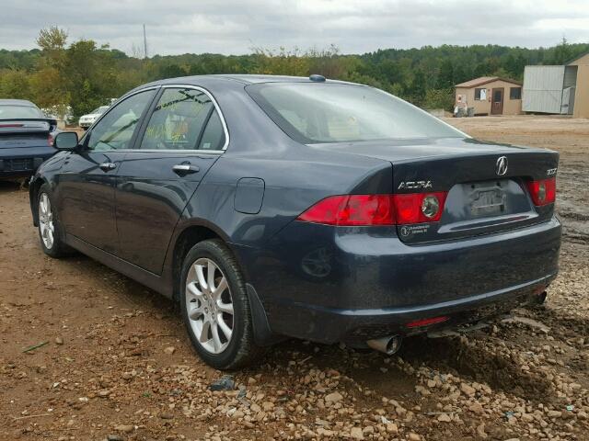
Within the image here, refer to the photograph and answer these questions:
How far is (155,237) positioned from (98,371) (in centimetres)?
88

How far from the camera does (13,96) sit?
42406mm

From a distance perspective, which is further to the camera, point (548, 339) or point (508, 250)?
point (548, 339)

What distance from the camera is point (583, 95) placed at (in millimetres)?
53531

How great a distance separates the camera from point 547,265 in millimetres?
3359

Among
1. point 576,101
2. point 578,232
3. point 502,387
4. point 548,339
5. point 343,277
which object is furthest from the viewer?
point 576,101

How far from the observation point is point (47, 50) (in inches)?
1551

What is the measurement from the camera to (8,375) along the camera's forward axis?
350cm

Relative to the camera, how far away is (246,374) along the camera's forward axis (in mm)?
3453

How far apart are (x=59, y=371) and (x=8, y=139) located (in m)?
7.57

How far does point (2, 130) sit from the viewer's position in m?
9.92

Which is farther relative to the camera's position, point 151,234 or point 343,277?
point 151,234

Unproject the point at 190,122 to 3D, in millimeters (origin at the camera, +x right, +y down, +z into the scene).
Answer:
(-659, -619, 3939)

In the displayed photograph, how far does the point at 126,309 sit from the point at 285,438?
83.4 inches

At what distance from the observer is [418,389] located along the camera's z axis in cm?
326

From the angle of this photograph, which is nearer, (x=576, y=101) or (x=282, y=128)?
(x=282, y=128)

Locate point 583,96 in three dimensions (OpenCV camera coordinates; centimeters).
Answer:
(2474, -1069, 5353)

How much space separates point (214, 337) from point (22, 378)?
3.57ft

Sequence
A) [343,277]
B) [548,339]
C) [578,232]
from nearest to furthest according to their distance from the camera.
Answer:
[343,277], [548,339], [578,232]

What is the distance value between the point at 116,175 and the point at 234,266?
1.55 meters

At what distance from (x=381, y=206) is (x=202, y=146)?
140 cm

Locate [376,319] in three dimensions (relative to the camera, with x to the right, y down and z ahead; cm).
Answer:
(37, 44, 278)

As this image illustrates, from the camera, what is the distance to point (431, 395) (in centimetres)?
321
